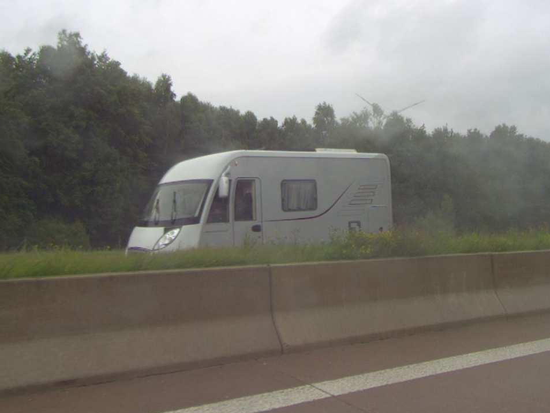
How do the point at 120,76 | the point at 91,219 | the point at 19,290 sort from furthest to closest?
the point at 120,76 > the point at 91,219 > the point at 19,290

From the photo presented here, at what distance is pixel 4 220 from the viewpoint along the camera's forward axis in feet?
130

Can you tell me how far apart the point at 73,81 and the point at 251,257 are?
4798 centimetres

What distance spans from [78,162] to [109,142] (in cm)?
383

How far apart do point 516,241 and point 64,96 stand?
153ft

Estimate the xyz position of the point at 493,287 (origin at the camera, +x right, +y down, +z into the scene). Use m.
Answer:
(2.80, 1.01, 7.59)

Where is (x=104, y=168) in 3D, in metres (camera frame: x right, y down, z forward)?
(-15.21, -3.21, 49.58)

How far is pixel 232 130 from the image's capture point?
7918 cm

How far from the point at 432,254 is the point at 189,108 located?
67166mm

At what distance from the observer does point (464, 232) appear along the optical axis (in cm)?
791

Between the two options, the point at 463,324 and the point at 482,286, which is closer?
the point at 463,324

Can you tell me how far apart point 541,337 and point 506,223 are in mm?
4377

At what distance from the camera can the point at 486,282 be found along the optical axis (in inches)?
296

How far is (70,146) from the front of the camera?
154 ft

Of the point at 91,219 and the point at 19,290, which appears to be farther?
the point at 91,219

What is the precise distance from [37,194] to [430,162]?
4064cm

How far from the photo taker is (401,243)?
6.97 meters

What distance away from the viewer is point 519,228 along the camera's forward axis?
397 inches

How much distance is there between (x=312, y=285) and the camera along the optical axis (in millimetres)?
5929

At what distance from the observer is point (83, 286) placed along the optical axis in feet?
15.0

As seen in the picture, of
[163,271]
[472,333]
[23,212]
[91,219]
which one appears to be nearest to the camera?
[163,271]

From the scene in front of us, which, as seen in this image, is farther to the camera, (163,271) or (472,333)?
(472,333)

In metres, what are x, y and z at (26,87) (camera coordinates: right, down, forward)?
(-22.43, -10.27, 49.50)
